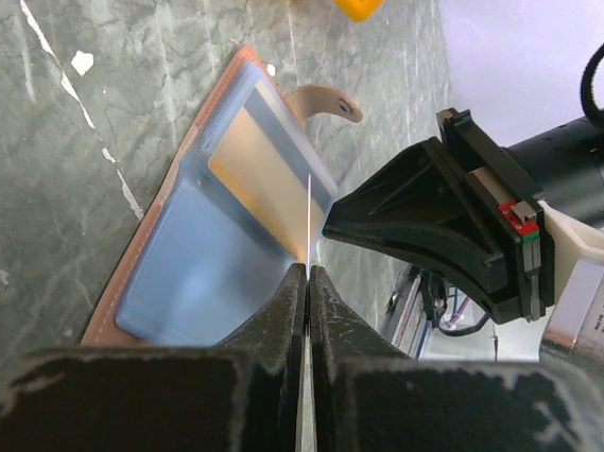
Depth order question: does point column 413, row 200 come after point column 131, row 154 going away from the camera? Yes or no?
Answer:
yes
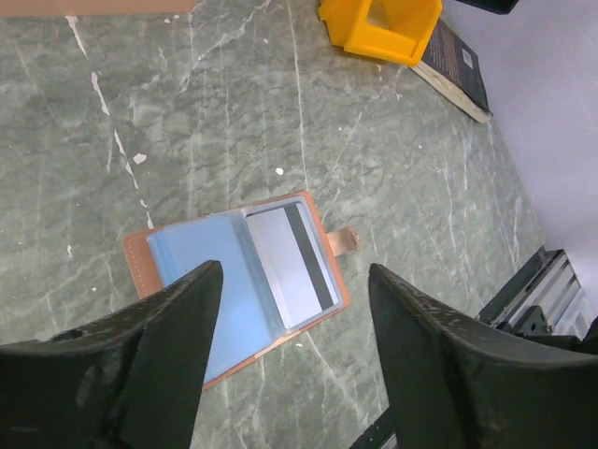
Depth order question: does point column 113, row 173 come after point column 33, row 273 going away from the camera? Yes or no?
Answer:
yes
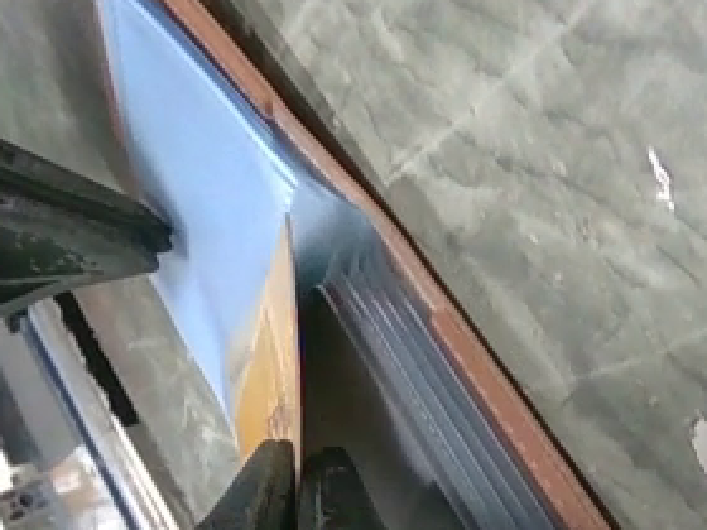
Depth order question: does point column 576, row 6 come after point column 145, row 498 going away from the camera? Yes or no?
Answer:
no
